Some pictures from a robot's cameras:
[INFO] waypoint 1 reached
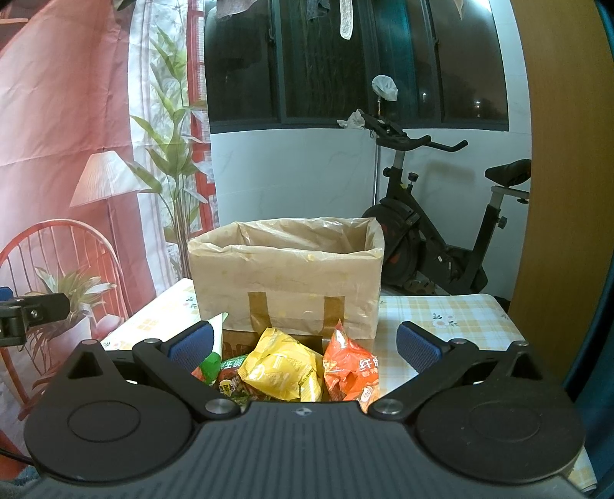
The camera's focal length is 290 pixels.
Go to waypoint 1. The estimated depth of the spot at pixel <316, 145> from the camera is 61.4 in.
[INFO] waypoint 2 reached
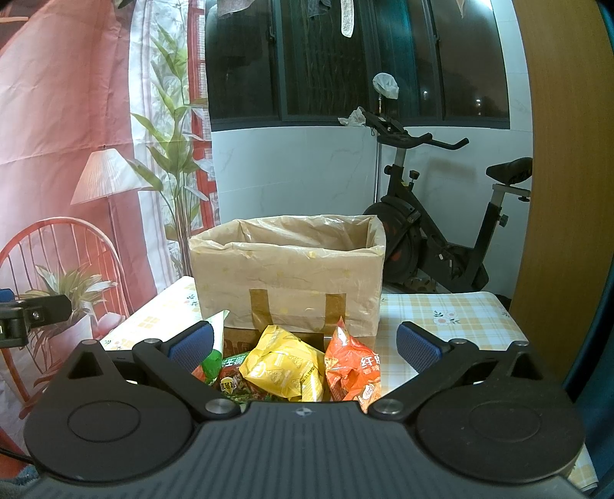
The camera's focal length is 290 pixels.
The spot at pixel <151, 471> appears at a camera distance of 1.3 in.
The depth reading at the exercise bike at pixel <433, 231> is 51.4 in.
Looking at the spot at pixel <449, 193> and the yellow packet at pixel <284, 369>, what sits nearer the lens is the yellow packet at pixel <284, 369>.
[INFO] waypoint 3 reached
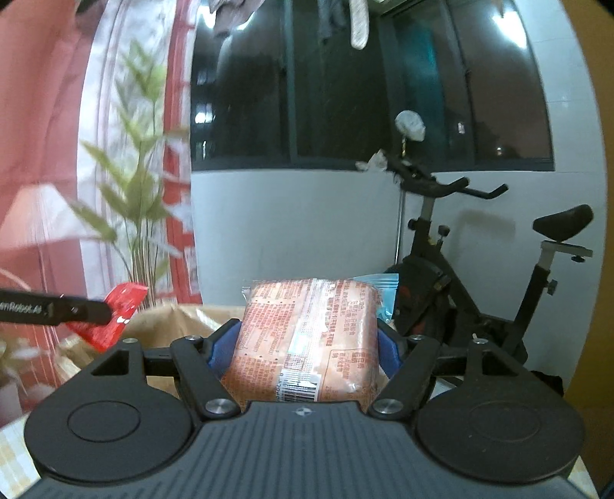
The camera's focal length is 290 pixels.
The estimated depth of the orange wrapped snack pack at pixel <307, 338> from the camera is 4.4 in.
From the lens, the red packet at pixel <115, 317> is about 7.5 in away.
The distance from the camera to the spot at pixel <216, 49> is 44.6 in.
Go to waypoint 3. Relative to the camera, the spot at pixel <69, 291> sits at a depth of 18.2 in.
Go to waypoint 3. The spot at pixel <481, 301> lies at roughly 45.7 in from the camera.
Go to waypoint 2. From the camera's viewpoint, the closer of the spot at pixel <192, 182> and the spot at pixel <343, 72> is the spot at pixel <192, 182>.
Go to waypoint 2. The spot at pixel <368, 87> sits 68.2 in from the camera.
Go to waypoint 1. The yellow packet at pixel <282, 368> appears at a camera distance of 12.4 in.
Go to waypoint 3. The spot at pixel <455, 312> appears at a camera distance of 42.7 in.
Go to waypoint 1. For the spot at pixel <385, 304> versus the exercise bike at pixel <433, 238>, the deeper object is the exercise bike at pixel <433, 238>.
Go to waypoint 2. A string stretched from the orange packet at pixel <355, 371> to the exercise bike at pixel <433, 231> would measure 46.5 in.
